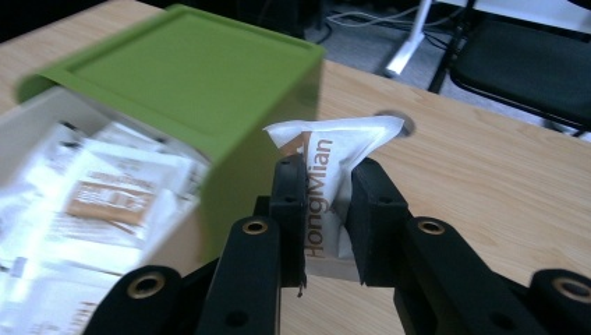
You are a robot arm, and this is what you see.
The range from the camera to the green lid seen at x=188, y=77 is 18.7 cm.
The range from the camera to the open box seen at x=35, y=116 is 18.2 cm.
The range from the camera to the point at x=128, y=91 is 17.4 cm.
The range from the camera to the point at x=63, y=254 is 15.0 cm.
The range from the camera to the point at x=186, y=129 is 15.2 cm.
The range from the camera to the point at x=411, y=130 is 34.8 cm.
